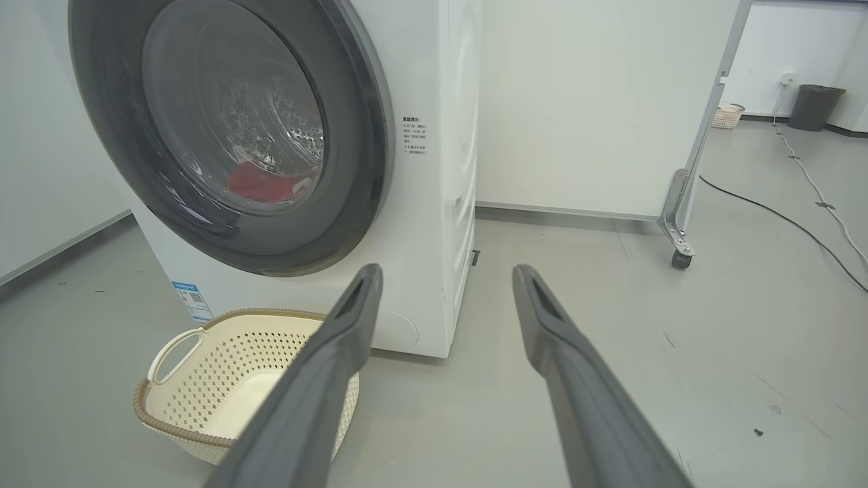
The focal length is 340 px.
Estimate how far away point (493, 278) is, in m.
0.893
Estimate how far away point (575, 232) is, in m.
1.095
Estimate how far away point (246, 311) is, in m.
0.584
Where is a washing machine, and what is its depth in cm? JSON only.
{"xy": [285, 109], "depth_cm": 48.3}
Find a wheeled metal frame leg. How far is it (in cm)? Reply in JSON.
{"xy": [676, 234], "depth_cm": 94.1}
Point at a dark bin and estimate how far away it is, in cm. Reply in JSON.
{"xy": [803, 117], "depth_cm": 193.9}
